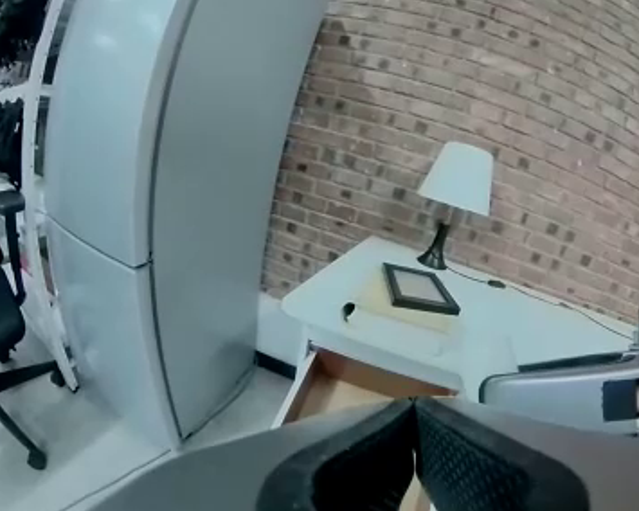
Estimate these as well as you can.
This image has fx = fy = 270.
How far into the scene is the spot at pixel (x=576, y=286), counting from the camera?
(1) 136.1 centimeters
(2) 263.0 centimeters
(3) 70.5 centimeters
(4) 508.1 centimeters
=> (3)
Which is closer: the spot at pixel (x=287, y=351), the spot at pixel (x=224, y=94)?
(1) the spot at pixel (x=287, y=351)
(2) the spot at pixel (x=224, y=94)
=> (2)
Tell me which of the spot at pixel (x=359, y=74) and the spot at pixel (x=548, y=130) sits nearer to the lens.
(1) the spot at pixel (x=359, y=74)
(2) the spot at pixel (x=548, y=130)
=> (2)
